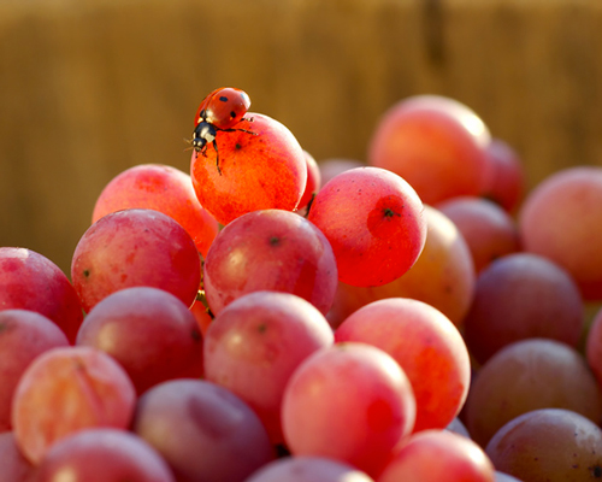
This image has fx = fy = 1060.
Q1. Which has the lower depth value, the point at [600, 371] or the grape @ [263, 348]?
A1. the grape @ [263, 348]

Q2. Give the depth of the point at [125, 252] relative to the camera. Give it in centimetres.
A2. 15.1 centimetres

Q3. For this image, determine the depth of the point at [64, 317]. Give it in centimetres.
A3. 15.4 centimetres

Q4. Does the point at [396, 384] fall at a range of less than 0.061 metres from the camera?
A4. no

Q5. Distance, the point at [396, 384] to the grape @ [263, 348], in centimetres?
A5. 1.8 centimetres

